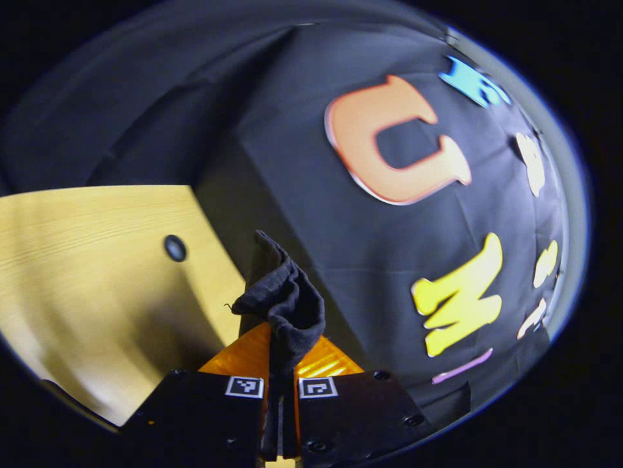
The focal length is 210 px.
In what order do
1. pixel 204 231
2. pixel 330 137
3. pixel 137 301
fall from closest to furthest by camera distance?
pixel 137 301
pixel 330 137
pixel 204 231

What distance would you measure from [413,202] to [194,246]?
0.46 m

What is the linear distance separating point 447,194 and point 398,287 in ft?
0.83

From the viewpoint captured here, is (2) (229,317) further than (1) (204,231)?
No

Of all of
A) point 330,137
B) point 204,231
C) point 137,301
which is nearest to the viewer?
point 137,301

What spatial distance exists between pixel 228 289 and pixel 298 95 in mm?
491

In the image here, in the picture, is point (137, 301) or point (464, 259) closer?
point (137, 301)

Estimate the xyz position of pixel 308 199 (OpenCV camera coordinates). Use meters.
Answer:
(-0.005, -0.074, 0.384)

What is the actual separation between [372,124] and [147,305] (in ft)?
1.73

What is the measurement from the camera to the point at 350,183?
1.242 feet

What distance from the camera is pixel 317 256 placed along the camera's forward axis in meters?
0.40

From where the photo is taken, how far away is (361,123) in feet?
1.16

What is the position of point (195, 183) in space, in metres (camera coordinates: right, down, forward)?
(-0.274, -0.140, 0.429)

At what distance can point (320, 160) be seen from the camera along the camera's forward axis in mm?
370

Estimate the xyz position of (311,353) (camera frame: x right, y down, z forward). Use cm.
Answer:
(0.2, 7.0, 9.2)

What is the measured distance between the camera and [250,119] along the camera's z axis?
0.35 meters

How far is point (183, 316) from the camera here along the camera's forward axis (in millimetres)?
257

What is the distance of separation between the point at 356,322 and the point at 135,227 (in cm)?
49.4

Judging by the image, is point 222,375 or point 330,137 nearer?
point 222,375

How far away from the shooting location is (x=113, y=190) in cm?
22.2

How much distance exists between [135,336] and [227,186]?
35.7cm

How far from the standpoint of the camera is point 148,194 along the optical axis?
0.31 m

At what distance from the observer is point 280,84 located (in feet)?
1.05
